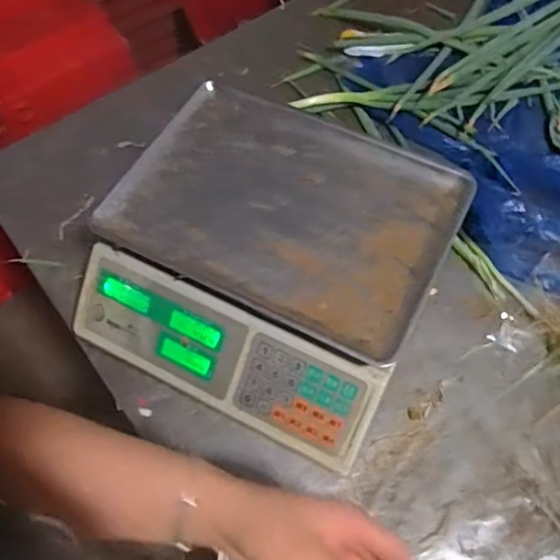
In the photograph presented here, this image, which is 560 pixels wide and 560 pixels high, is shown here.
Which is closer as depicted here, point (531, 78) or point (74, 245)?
point (74, 245)

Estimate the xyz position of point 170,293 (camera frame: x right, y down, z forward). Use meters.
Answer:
(-0.112, 0.014, 0.597)

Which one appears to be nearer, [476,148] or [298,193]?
[298,193]

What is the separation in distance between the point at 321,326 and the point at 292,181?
174mm

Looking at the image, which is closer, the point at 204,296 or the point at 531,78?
the point at 204,296

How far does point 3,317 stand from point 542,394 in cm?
139.1

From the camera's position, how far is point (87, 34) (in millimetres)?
1271

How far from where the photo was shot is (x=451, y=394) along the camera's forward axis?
2.066ft

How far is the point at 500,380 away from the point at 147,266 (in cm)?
39.3

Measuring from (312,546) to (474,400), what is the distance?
1.073 ft

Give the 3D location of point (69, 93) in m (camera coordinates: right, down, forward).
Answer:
(-0.453, -0.401, 1.246)

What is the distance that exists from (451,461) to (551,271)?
254 mm

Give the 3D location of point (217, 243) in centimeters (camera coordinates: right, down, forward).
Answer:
(-6.3, -3.7, 58.6)

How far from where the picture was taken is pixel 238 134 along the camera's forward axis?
25.91 inches

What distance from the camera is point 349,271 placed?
0.56 metres

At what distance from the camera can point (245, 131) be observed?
0.66 m

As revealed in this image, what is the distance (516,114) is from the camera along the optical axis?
32.01 inches

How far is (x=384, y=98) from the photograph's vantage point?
81.1 centimetres

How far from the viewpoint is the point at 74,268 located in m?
0.72

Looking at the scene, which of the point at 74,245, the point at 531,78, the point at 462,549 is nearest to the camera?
the point at 462,549

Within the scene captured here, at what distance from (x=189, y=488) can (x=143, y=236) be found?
28.7 cm

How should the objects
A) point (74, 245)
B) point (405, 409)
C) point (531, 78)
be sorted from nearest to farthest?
point (405, 409)
point (74, 245)
point (531, 78)

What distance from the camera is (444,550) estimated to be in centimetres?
55.2
